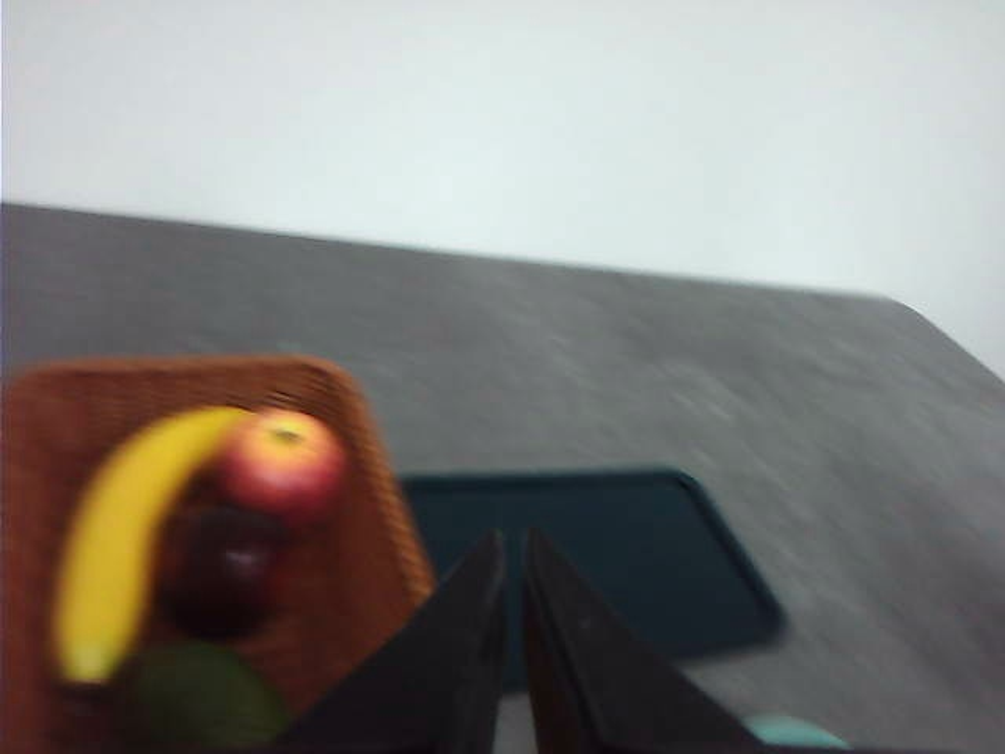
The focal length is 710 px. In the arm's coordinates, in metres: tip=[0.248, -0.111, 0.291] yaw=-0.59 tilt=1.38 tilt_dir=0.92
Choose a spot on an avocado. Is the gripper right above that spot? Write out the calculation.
Avocado: at (206, 695)
Going straight down, the gripper lands: below the image
Offset right in the image ~ -0.075 m
Offset up in the image ~ 0.090 m
Image right, in the arm's axes = (cos(yaw), sin(yaw)) = (cos(-0.59), sin(-0.59)) = (0.831, -0.556)
Image up, in the arm's axes = (-sin(yaw), cos(yaw)) = (0.556, 0.831)
Move = offset right * image right + offset up * image up = -0.075 * (0.831, -0.556) + 0.090 * (0.556, 0.831) = (-0.012, 0.116) m
Target = tip + move = (0.248, -0.111) + (-0.012, 0.116) = (0.236, 0.005) m
Distance to move = sqrt((-0.012)**2 + 0.116**2) = 0.117 m
Lined up (within 0.02 m)? 0.117 >= 0.02, so no
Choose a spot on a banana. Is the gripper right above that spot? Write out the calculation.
Banana: at (118, 527)
Going straight down, the gripper lands: below the image
Offset right in the image ~ -0.144 m
Offset up in the image ~ 0.171 m
Image right, in the arm's axes = (cos(yaw), sin(yaw)) = (cos(-0.59), sin(-0.59)) = (0.831, -0.556)
Image up, in the arm's axes = (-sin(yaw), cos(yaw)) = (0.556, 0.831)
Move = offset right * image right + offset up * image up = -0.144 * (0.831, -0.556) + 0.171 * (0.556, 0.831) = (-0.025, 0.222) m
Target = tip + move = (0.248, -0.111) + (-0.025, 0.222) = (0.223, 0.111) m
Distance to move = sqrt((-0.025)**2 + 0.222**2) = 0.223 m
Lined up (within 0.02 m)? 0.223 >= 0.02, so no
